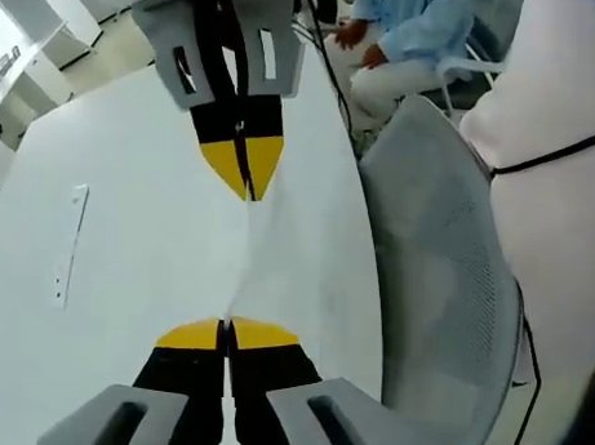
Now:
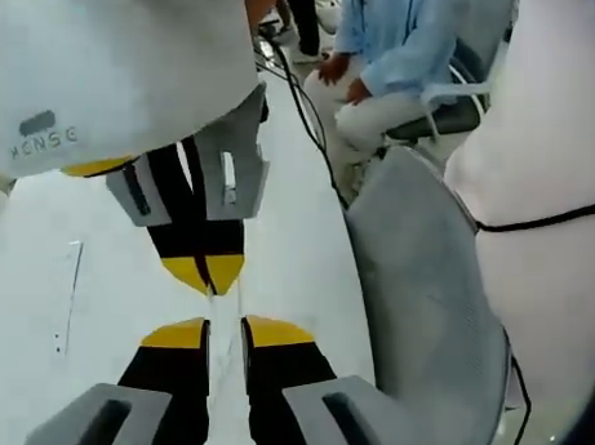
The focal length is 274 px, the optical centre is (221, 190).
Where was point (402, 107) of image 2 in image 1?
[417, 76]
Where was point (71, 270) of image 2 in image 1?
[77, 216]
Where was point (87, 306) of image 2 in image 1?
[90, 251]
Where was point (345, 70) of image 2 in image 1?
[362, 36]
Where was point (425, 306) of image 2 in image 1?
[438, 260]
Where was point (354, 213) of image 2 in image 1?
[368, 163]
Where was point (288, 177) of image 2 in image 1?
[302, 125]
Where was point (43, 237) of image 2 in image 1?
[49, 186]
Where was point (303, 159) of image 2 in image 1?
[319, 109]
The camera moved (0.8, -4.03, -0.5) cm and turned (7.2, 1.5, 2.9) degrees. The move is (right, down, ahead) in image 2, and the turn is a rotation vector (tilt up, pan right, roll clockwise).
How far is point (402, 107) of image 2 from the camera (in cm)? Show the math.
Same point in image 1: (417, 76)
Lens distortion: too large to triangulate
Depth by eye ≈ 67.8 cm
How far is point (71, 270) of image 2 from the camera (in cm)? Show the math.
Same point in image 1: (77, 216)
Lens distortion: too large to triangulate
Depth by eye ≈ 55.4 cm
